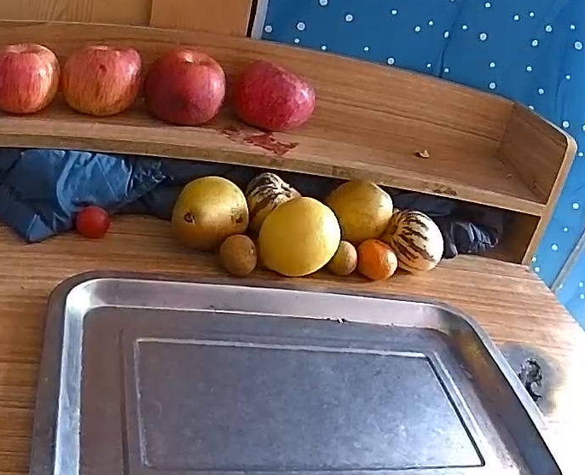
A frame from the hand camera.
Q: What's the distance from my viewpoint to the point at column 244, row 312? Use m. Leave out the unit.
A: 0.415
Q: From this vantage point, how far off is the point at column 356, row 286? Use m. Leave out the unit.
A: 0.488
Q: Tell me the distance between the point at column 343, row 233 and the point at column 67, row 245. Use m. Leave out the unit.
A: 0.211
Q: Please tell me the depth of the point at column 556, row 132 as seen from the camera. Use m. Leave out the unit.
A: 0.576
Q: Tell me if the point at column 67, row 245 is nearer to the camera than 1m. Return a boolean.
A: True
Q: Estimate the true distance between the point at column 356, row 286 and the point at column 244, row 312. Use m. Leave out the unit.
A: 0.110
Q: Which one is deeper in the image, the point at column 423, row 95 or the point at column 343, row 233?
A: point at column 423, row 95
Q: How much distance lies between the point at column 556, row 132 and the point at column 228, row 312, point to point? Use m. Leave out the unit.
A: 0.379
